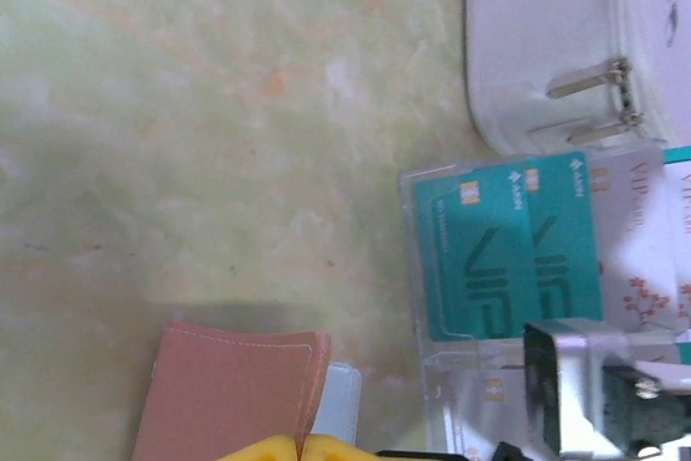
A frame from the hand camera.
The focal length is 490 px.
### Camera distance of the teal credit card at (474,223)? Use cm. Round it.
The distance between the lens and the teal credit card at (474,223) is 25 cm.

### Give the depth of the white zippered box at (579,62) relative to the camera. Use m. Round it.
The white zippered box at (579,62) sits 0.26 m from the camera.

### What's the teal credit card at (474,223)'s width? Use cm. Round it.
A grasp on the teal credit card at (474,223) requires a jaw opening of about 5 cm.

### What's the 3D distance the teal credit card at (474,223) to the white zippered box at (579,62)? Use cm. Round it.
The direct distance between the teal credit card at (474,223) and the white zippered box at (579,62) works out to 11 cm.

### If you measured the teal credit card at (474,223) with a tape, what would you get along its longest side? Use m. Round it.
A ruler laid along the teal credit card at (474,223) would read about 0.08 m.

